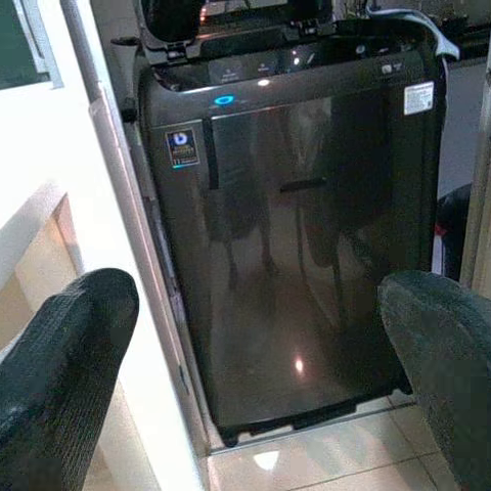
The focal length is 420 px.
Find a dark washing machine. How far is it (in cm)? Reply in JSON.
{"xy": [325, 109], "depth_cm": 70.5}
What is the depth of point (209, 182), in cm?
71.9
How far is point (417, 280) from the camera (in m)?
0.09
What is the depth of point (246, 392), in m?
0.97
